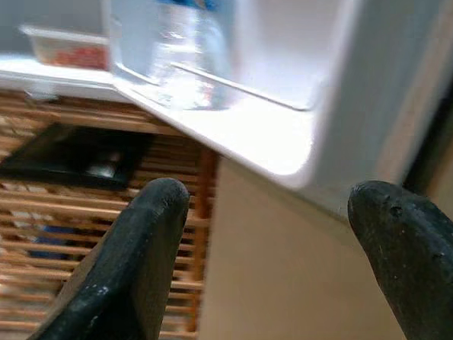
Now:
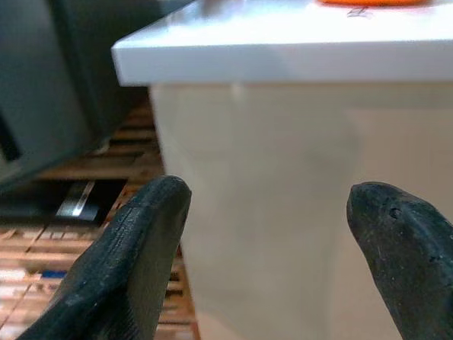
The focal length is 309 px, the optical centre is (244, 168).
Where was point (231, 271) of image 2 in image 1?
[273, 238]
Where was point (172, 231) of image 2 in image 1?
on the gripper
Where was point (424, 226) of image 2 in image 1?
on the gripper
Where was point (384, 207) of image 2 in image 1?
on the gripper
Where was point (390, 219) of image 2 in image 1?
on the gripper
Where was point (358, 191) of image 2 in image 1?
on the gripper
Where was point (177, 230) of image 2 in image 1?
on the gripper
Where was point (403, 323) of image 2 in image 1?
on the gripper
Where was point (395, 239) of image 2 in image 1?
on the gripper
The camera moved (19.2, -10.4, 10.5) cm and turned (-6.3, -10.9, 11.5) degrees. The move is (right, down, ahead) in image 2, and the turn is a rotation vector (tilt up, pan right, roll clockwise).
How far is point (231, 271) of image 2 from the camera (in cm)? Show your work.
Same point in image 1: (273, 238)
Lens distortion: small
Without the rotation = (273, 238) rotated by (6.3, 10.9, -11.5) degrees = (343, 192)
Shift in x = 343 - 231 = 112 px
Pixels from centre = 343 - 244 = 99 px
Depth = (focal length · move right - pixels from centre · move ahead) / shift = (309 · 19.2 - 99 · 10.5) / 112 = (5932.8 - 1039.5) / 112 = 4893.3 / 112 = 43.7 cm
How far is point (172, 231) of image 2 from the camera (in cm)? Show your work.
Same point in image 1: it moves with the camera, so can't triangulate
Depth ≈ 8.8 cm
